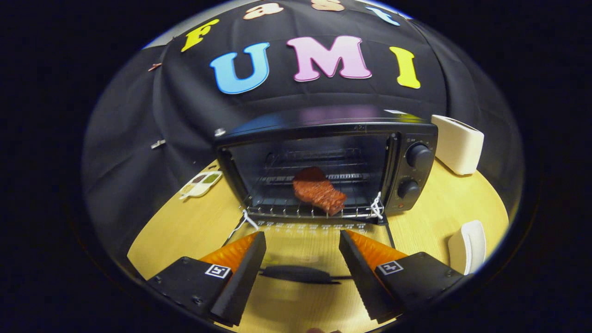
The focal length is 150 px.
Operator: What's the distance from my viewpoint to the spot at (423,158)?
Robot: 0.151 m
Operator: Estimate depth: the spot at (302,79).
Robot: 0.569 m
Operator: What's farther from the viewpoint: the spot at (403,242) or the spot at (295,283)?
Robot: the spot at (403,242)
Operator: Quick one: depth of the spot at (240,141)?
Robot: 0.195 m
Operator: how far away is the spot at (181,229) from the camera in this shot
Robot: 0.284 m
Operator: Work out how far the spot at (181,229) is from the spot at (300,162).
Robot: 0.394 m
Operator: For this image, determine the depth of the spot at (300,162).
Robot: 0.377 m
